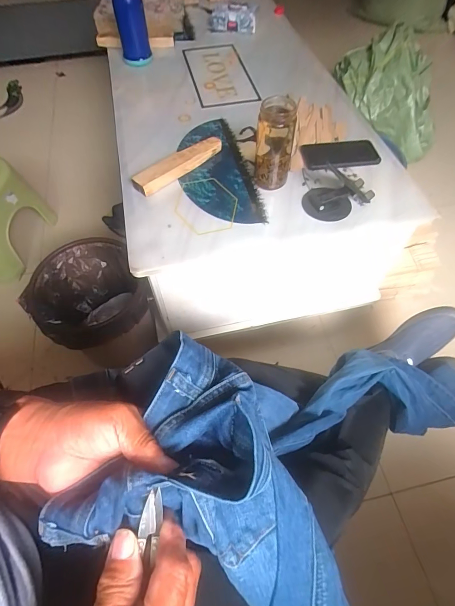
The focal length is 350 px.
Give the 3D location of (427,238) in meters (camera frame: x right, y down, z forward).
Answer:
(0.531, -0.172, 0.918)

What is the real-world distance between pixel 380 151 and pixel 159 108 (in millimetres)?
561

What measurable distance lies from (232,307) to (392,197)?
1.370 ft

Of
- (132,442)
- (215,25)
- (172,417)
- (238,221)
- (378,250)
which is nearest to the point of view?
(132,442)

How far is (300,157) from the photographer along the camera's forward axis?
2.543ft

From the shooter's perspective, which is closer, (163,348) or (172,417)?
(172,417)

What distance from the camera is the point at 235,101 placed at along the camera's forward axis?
902 mm

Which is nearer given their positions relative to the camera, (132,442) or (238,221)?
(132,442)

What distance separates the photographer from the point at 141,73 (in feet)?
3.367

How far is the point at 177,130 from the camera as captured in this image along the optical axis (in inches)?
32.94

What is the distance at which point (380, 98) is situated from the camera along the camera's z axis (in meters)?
1.210

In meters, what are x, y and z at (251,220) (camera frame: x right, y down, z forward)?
(0.047, -0.160, 0.669)

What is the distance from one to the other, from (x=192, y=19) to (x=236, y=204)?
928 millimetres

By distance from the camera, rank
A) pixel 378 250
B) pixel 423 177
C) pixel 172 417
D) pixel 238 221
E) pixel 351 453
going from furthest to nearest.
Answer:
pixel 423 177
pixel 378 250
pixel 238 221
pixel 351 453
pixel 172 417

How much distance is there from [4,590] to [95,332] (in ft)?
1.536

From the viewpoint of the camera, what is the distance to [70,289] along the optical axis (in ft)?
2.713

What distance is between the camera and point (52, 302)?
0.792 m

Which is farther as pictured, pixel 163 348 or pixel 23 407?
pixel 163 348

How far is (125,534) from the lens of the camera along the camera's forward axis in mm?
251

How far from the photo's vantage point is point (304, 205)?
686 mm

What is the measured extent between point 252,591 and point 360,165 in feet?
2.495

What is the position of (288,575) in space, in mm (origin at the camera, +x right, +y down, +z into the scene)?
(53, 235, 299)

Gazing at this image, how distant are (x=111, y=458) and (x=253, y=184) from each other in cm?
58.6
